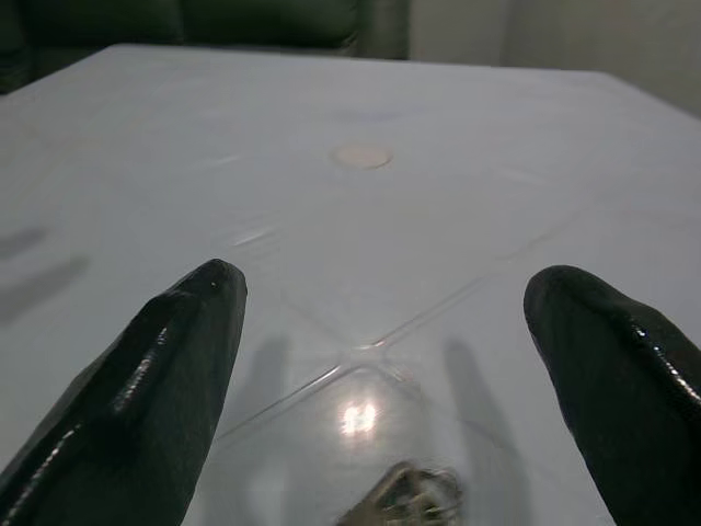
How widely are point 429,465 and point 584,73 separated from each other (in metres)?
0.842

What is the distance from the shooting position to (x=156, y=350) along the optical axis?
2.54 inches

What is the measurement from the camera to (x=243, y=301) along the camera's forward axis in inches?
4.12

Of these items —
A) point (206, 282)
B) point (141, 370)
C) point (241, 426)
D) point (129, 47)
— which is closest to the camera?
point (141, 370)

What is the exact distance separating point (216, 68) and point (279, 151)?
0.545 meters

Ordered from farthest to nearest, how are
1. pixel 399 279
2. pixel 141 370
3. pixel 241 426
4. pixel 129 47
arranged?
1. pixel 129 47
2. pixel 399 279
3. pixel 241 426
4. pixel 141 370

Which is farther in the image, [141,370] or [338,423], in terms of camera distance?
[338,423]

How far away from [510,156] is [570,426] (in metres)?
0.349

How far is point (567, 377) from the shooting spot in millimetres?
85

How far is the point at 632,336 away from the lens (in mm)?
69

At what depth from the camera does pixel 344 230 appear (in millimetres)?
280

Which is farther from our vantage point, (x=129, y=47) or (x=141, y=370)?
(x=129, y=47)

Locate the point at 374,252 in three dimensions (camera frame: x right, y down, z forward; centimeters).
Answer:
(1.5, -0.3, 26.1)

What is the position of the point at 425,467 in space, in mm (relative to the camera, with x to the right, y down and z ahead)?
(26, 71, 152)

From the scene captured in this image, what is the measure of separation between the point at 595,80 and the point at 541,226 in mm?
631

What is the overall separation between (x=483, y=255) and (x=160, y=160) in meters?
0.259

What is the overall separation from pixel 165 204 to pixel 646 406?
0.293 metres

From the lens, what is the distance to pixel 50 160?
1.152 feet

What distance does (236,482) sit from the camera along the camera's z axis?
0.482 ft

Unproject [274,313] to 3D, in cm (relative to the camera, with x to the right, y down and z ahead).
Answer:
(-3.5, 2.7, 21.5)

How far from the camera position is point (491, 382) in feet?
0.606

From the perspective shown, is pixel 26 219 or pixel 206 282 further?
pixel 26 219

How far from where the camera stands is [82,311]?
21.1 cm
